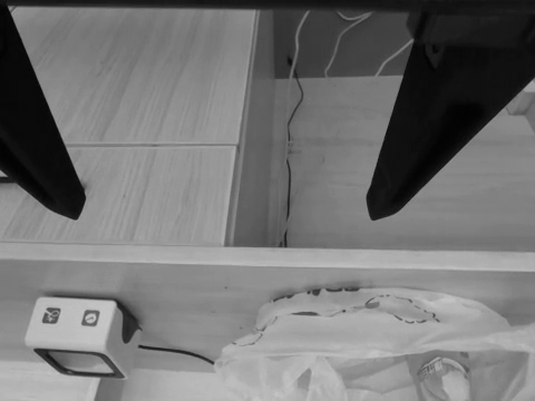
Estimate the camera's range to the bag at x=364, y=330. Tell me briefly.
Somewhere near 335 mm.

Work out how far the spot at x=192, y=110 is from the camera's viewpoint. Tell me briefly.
It's about 456 mm away.

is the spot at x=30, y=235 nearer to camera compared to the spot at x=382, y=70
yes

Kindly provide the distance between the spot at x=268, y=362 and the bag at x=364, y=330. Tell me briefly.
~127 mm

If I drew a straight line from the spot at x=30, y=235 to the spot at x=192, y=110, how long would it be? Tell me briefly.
About 229 mm, straight-line.

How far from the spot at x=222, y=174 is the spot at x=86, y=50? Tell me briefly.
344 mm

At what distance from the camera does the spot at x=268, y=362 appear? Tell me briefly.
Approximately 405 mm.

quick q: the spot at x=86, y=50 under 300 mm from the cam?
no

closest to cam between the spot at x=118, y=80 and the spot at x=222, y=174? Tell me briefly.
Pretty sure it's the spot at x=222, y=174.

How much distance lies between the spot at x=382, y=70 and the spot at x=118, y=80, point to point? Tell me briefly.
Around 920 mm, point to point.

